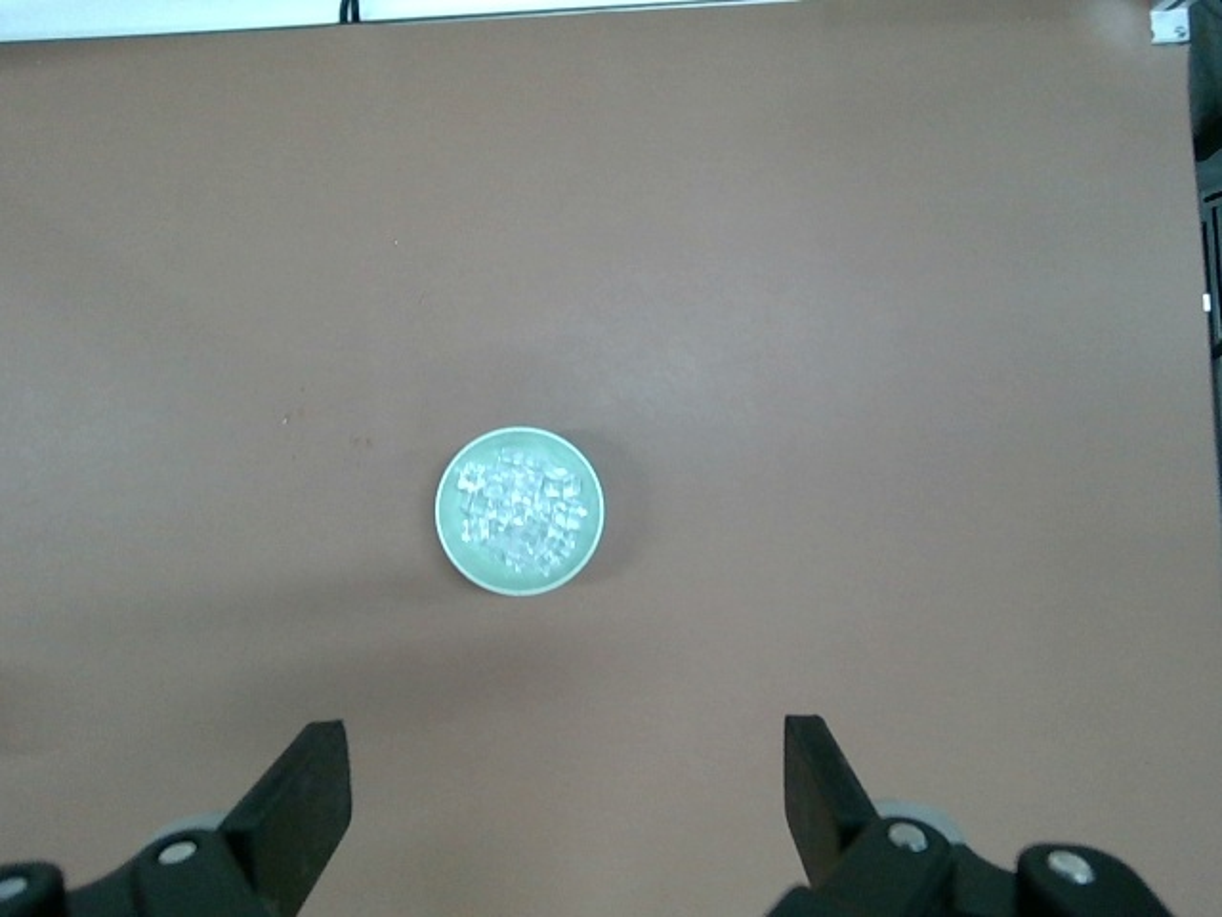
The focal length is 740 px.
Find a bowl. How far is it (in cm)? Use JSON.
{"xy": [520, 495], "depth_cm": 61.7}
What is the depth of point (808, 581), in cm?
66.1
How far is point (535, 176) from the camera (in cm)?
63.7
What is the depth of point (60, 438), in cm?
61.7
